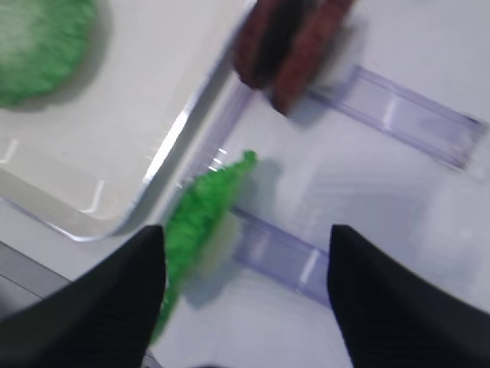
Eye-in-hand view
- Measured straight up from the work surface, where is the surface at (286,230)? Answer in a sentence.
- Its height is 0 inches.
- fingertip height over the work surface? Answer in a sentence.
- I'd estimate 6 inches.
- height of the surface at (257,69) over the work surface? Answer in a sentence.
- It's 3 inches up.
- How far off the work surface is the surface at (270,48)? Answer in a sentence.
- Its height is 3 inches.
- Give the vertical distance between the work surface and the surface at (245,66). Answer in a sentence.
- Its height is 3 inches.
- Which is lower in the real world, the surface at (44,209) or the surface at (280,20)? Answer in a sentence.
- The surface at (44,209) is lower.
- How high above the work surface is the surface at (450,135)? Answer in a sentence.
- Its height is 0 inches.
